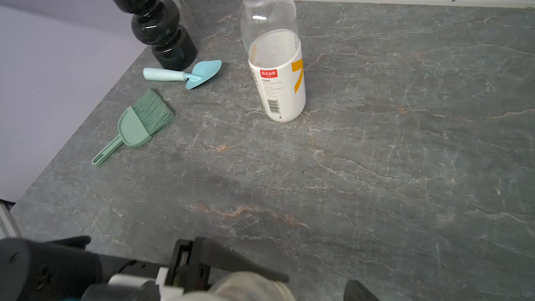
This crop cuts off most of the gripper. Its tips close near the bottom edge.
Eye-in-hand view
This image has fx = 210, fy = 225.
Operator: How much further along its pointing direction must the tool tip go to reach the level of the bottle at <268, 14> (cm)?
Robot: 19.6 cm
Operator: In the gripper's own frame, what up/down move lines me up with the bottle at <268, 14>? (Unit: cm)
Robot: Up by 13.2 cm
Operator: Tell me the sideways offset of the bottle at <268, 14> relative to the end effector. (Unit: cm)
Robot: Right by 1.6 cm
